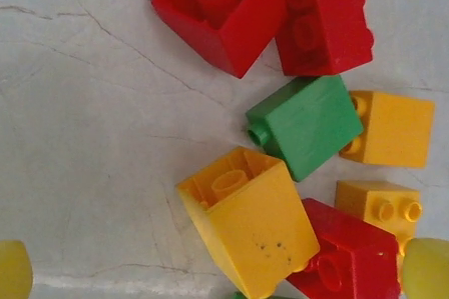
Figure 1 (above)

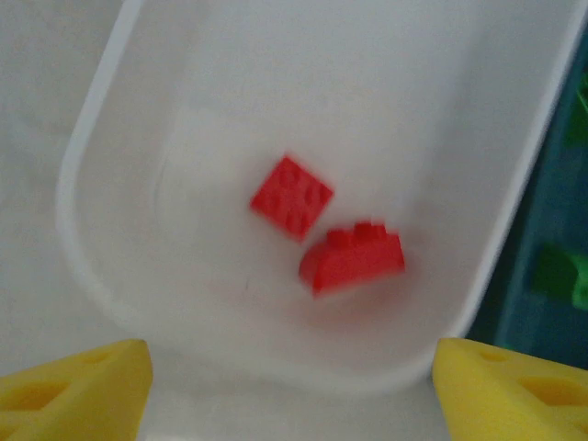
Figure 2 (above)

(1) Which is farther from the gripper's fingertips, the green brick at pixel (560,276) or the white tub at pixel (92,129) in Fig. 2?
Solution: green brick
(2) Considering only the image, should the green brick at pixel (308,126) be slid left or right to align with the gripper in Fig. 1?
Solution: left
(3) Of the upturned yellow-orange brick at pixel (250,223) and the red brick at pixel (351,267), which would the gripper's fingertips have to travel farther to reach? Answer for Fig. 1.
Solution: red brick
